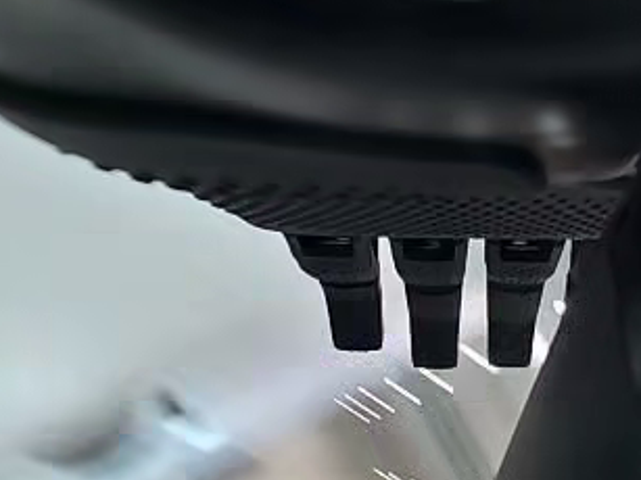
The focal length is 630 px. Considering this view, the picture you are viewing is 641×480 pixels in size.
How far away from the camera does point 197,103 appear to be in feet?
0.228

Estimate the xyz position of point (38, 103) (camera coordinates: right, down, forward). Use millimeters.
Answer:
(-26, -12, 73)

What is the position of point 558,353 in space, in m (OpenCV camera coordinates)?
(0.026, 0.012, 0.067)

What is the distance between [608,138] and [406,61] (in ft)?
0.068

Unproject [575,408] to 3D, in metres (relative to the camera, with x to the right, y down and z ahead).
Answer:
(0.027, 0.018, 0.063)

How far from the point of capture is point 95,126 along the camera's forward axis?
7.5 centimetres

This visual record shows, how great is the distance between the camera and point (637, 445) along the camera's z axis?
5.7 centimetres

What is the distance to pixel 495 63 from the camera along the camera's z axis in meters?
0.058

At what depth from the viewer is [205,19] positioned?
62 millimetres

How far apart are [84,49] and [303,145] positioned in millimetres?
20

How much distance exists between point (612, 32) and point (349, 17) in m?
0.022

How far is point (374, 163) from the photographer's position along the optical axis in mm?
72

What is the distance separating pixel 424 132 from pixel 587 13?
0.019 m

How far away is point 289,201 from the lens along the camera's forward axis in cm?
8.7

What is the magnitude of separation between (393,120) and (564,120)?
0.017m

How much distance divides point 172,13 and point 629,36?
0.126 ft

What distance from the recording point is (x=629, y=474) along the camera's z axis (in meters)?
0.057

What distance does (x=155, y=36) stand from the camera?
6.4 centimetres
